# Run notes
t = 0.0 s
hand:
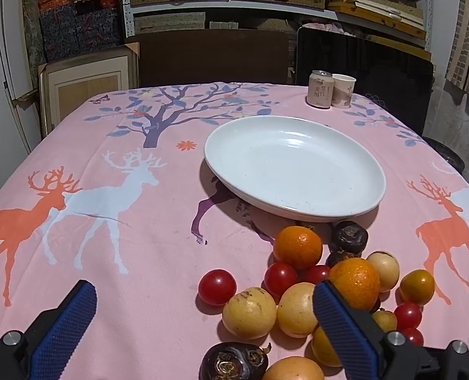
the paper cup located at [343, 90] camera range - 62 cm
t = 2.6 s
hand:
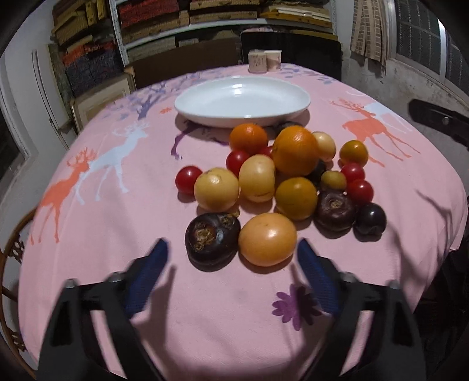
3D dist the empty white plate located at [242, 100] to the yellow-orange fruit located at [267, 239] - 31 cm
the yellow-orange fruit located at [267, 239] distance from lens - 12 cm
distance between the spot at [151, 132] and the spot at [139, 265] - 29 cm
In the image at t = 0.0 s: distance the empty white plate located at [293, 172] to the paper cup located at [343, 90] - 40 cm
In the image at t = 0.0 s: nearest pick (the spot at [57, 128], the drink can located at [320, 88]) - the spot at [57, 128]
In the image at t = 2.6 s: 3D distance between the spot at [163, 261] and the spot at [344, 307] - 10 cm
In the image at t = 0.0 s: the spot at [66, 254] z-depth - 23 cm
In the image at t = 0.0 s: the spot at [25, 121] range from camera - 119 cm
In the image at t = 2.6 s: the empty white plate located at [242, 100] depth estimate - 34 cm
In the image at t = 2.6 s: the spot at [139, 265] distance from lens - 8 cm
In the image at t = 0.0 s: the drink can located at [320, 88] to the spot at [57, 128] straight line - 62 cm
